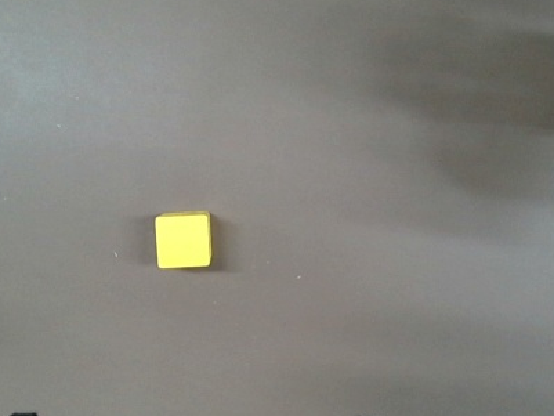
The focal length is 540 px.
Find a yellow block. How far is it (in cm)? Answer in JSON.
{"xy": [183, 232], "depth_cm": 50.4}
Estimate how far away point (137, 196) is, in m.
0.55
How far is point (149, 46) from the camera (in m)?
0.53
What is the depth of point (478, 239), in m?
0.55
